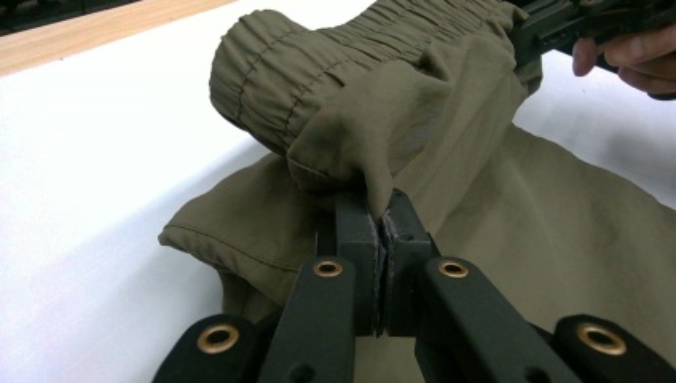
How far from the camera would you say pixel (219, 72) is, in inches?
4.4

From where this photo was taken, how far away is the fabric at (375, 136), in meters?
0.095

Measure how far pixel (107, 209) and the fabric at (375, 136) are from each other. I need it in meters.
0.173

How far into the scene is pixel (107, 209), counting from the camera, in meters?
0.193

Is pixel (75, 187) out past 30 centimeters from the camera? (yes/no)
No.

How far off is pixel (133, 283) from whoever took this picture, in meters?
0.170

